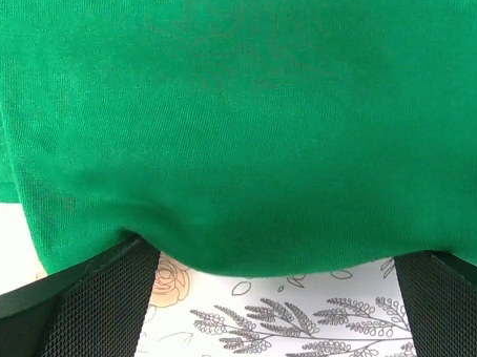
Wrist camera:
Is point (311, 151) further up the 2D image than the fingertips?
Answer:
yes
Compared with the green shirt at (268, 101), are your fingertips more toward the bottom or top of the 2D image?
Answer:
bottom
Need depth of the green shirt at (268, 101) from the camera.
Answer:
~5.0 inches
